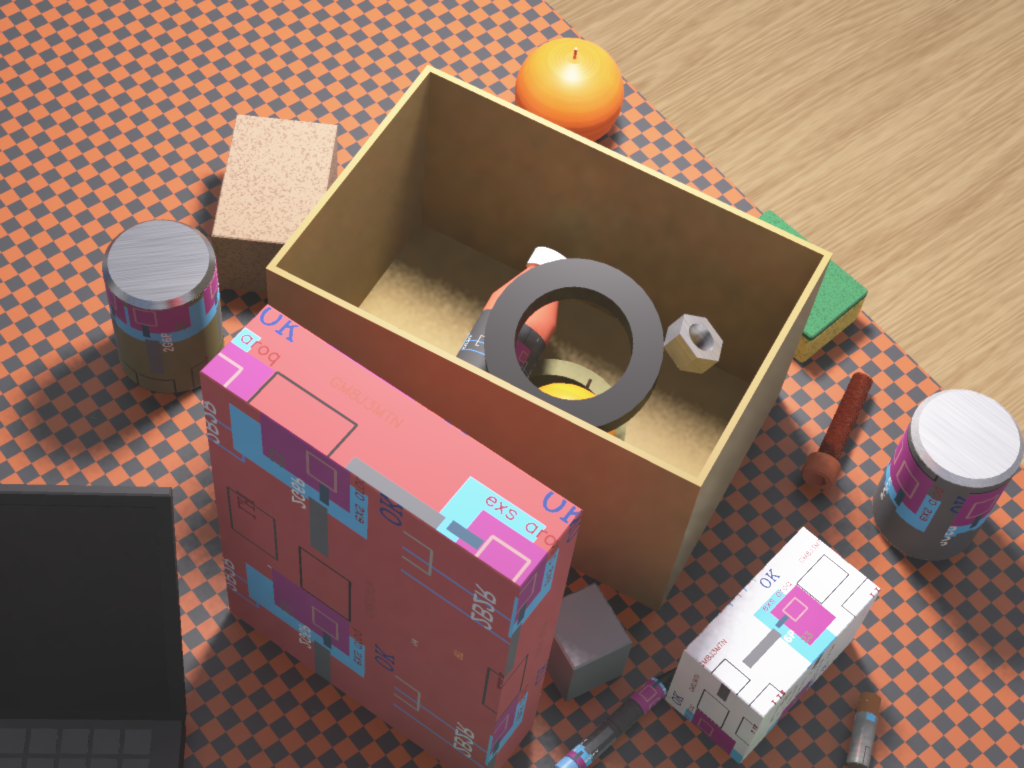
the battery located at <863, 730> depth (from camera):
1.138 m.
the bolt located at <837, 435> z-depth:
1.250 m.
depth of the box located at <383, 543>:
0.934 m.
